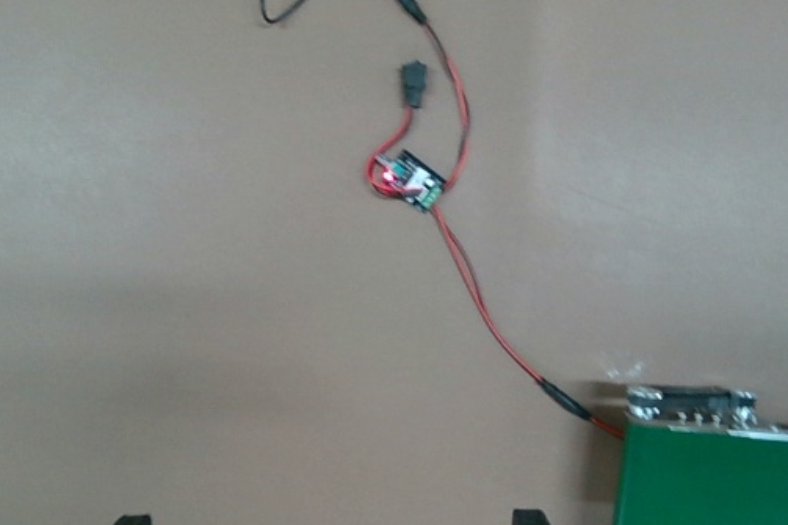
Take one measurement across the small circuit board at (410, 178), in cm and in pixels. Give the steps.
Actual size ~ 5.2 cm
Edges: (389, 162), (436, 198)
Size in the image = sqrt((436 - 389)**2 + (198 - 162)**2) = 59 px
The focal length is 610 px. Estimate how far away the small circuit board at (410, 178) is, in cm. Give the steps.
Distance from the camera = focal length * actual size / size in the image = 610 * 5.2 / 59 = 53.8 cm
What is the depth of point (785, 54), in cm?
52.8
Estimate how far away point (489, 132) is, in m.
0.540
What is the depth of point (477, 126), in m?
0.540
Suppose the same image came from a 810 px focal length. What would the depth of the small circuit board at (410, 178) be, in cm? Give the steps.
Distance from the camera = focal length * actual size / size in the image = 810 * 5.2 / 59 = 71.4 cm
